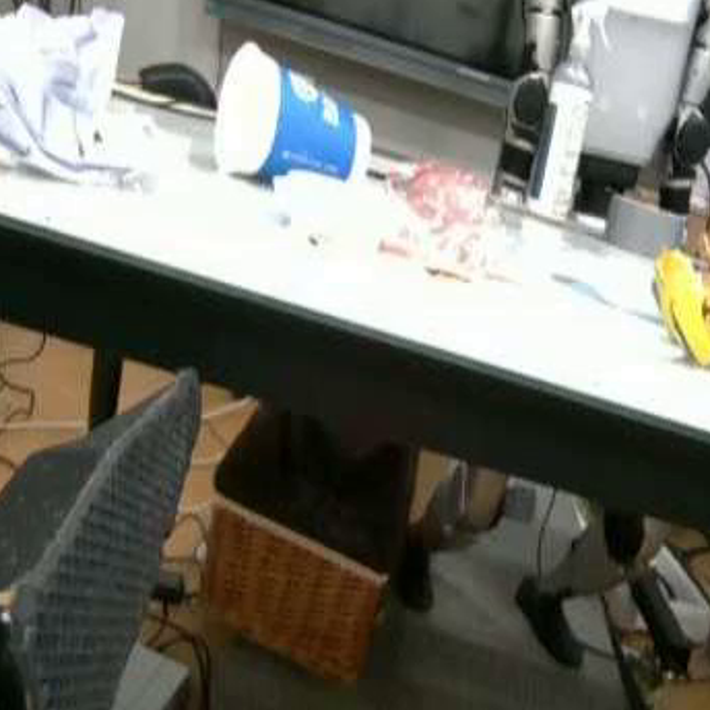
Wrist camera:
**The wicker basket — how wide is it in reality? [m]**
Just about 0.184 m.

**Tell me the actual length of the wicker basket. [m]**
About 0.294 m, I think.

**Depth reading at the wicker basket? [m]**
Maybe 1.127 m.

